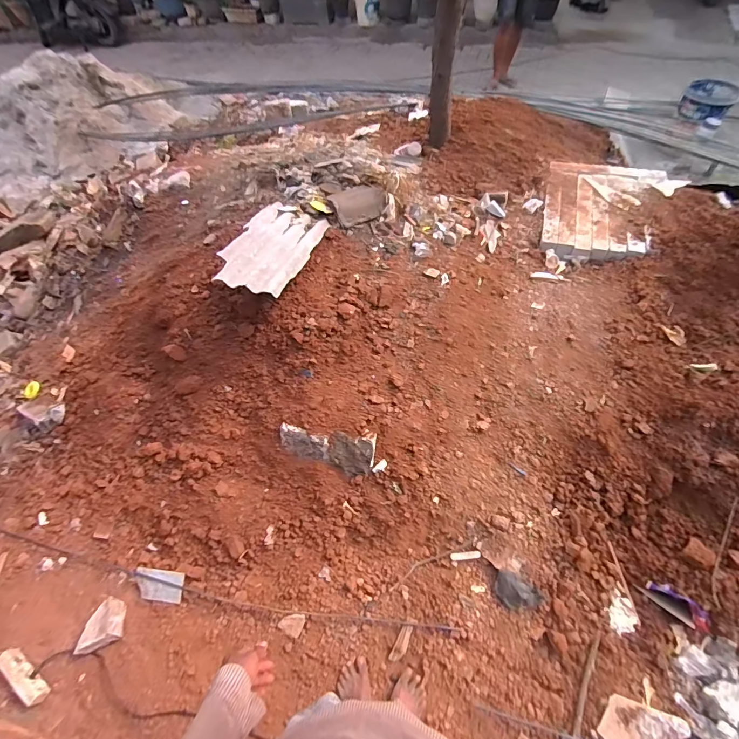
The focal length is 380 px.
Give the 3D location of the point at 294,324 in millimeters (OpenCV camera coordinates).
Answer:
(-290, -173, 1460)

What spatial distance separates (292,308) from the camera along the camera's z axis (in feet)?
4.846

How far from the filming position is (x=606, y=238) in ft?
5.749

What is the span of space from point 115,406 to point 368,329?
1.103 meters

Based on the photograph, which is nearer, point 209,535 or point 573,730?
point 573,730

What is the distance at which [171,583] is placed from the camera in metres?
1.361

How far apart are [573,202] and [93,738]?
2.799m

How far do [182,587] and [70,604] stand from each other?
1.425ft

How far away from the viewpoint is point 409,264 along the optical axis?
1666 mm

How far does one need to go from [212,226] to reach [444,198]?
1142 millimetres

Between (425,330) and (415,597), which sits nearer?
(415,597)

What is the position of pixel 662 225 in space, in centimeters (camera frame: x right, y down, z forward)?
(134.9, -66.4, 172.9)

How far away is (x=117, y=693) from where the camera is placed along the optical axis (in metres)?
1.208

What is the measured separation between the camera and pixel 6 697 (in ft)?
3.936

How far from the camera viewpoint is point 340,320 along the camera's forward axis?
1479mm

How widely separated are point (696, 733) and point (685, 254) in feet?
5.373

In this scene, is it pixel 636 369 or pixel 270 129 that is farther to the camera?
pixel 270 129

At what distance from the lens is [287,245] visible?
145.4 cm

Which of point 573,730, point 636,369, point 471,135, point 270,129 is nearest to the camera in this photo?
point 573,730

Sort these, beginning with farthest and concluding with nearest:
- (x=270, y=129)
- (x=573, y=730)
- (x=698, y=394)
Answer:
(x=270, y=129) > (x=698, y=394) > (x=573, y=730)

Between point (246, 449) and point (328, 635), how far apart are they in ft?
2.287

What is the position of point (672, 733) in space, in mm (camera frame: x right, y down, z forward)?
(842, 1011, 1044)

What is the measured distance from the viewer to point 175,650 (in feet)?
4.152
